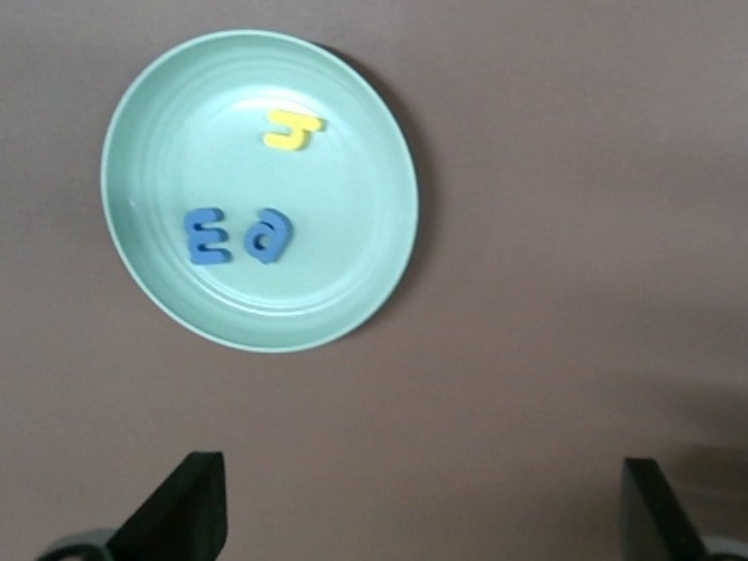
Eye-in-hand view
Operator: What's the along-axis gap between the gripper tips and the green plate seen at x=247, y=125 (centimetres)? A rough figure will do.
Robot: 27
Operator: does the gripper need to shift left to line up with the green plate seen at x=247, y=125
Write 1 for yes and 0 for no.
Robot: 1
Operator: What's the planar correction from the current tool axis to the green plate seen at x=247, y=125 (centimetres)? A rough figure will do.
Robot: 13 to the left, 11 up
